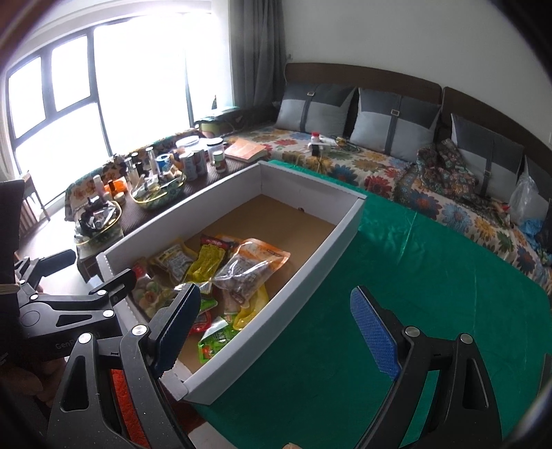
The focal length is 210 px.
Distance of the green tablecloth near (414,276) from the lens, in cm? Roughly 37.6 cm
Say which is more distant from the camera: the point at (296,295) or the point at (247,203). The point at (247,203)
In this picture, how far from the camera is the point at (286,411), in cm? Roughly 21.2 cm
